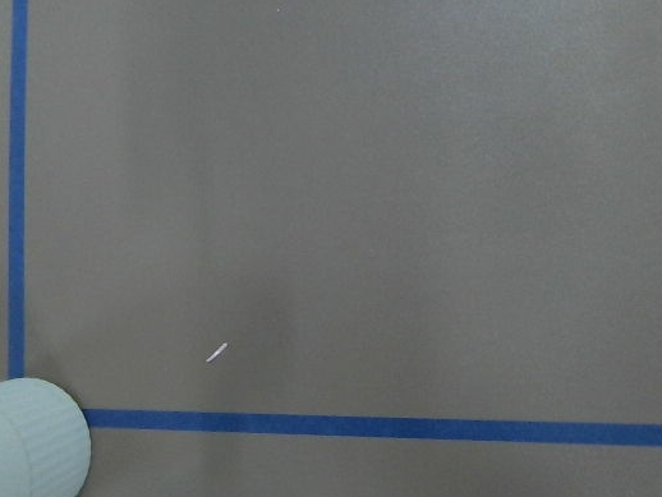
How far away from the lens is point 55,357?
0.328 m

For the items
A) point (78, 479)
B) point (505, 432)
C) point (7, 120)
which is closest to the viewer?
point (505, 432)

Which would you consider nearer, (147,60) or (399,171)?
(399,171)

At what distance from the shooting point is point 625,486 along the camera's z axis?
0.923ft

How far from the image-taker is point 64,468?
11.64 inches

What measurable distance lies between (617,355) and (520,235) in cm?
7.1

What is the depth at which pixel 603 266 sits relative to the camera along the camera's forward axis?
28.5cm

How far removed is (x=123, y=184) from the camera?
32.5 centimetres

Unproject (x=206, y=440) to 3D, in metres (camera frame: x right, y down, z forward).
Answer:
(-0.066, 0.101, 0.314)

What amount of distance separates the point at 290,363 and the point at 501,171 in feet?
0.473

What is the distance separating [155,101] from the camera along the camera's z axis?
0.323 m

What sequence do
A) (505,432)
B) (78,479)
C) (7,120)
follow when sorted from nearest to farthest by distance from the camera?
(505,432), (78,479), (7,120)

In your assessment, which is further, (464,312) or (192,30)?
(192,30)

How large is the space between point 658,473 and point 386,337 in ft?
0.454

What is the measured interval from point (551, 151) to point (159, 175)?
205 millimetres

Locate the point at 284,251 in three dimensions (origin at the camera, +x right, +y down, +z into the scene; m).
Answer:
(-0.024, 0.001, 0.310)

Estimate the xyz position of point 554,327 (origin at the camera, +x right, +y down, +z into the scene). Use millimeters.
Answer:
(107, 38, 288)

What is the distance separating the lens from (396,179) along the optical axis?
0.989ft

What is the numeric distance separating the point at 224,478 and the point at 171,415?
0.140ft

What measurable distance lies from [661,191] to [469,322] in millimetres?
110

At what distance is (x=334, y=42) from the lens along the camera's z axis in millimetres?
308

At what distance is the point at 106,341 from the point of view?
1.063 feet
